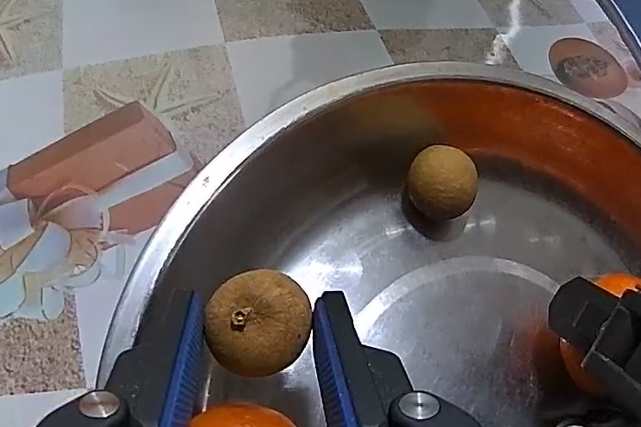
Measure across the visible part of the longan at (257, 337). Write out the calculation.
Real size ≈ 2.5 cm
Edges: (257, 269), (257, 378)
Size in pixels = 378 − 269 = 109 px
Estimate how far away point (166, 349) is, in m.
0.091
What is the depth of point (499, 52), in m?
0.221
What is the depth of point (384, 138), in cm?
17.1
